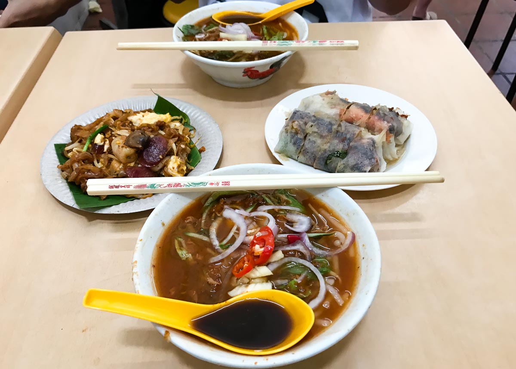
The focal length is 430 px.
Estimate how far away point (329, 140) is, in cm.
37.7
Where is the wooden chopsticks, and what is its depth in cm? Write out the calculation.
Position in the image: (251, 181)
Edges: (88, 186), (442, 176)
Size in the image = √((442 − 88)² + (186 − 176)²) = 354 px
Real size ≈ 24.4 cm
Distance from the camera = focal length × real size ÷ size in the image = 430 × 24.4 ÷ 354 = 29.6 cm
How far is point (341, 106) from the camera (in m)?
0.406
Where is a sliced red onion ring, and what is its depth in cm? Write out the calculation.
Position in the image: (311, 268)
Edges: (283, 258), (324, 294)
Size in the image = √((324 − 283)² + (294 − 258)²) = 55 px
Real size ≈ 3.5 cm
Distance from the camera = focal length × real size ÷ size in the image = 430 × 3.5 ÷ 55 = 27.4 cm
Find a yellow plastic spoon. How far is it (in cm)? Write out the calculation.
Position in the image: (192, 311)
Edges: (82, 302), (313, 322)
Size in the image = √((313 − 82)² + (322 − 302)²) = 232 px
Real size ≈ 13.0 cm
Distance from the camera = focal length × real size ÷ size in the image = 430 × 13.0 ÷ 232 = 24.1 cm
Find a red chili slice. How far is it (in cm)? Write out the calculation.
Position in the image: (262, 245)
Edges: (258, 265), (266, 226)
Size in the image = √((266 − 258)² + (265 − 226)²) = 40 px
Real size ≈ 2.6 cm
Distance from the camera = focal length × real size ÷ size in the image = 430 × 2.6 ÷ 40 = 27.9 cm
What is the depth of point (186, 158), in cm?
39.6
